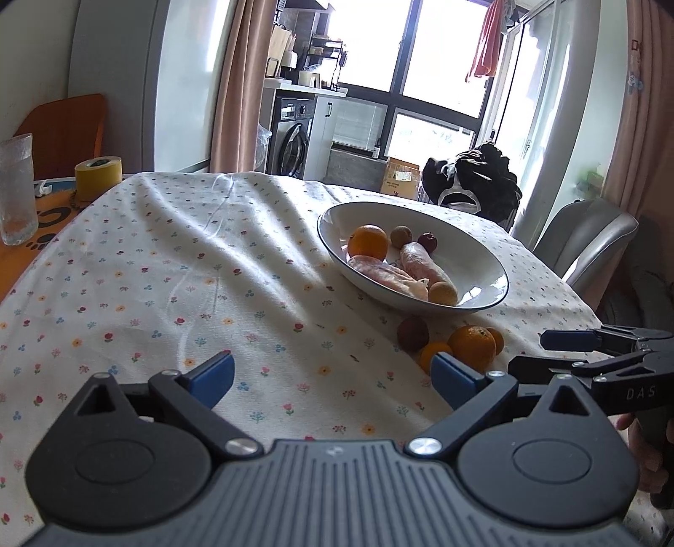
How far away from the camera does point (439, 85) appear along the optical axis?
88.48 inches

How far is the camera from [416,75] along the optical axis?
226.1 cm

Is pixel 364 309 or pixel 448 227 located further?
pixel 448 227

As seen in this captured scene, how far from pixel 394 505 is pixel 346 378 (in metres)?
0.162

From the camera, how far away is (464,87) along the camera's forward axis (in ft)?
7.139

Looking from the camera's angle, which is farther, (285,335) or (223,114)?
(223,114)

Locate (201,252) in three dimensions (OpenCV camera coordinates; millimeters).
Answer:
(-125, -27, 280)

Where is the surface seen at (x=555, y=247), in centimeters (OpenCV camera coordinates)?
(93.7, -14.1, 107.5)

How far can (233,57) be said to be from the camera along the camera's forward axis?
923 mm

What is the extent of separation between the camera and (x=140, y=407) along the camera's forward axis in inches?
3.02

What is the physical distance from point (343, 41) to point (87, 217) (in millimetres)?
2832

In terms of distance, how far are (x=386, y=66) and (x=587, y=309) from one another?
279.0 cm

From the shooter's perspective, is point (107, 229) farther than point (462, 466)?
Yes

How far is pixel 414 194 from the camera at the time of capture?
2402 mm

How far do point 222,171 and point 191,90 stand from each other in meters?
0.389

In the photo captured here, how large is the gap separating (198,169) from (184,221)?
0.892m

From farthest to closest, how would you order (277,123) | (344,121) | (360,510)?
(344,121)
(277,123)
(360,510)

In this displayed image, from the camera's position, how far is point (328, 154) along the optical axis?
269.3 centimetres

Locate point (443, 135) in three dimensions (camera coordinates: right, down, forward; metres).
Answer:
(1.006, -1.327, 2.510)

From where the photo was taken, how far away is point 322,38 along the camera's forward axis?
86.70 inches

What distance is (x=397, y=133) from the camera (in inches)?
103.49

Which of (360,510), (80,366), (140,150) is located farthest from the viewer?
(140,150)

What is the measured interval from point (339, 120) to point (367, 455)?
3041mm
